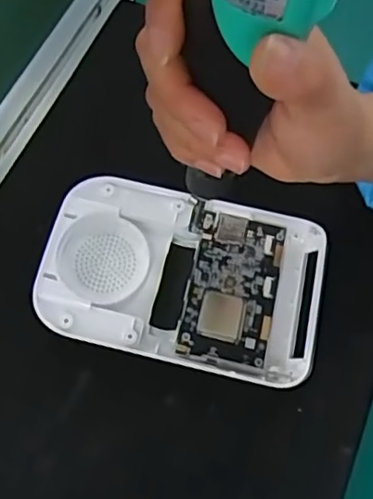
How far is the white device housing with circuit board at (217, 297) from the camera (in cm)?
34.8
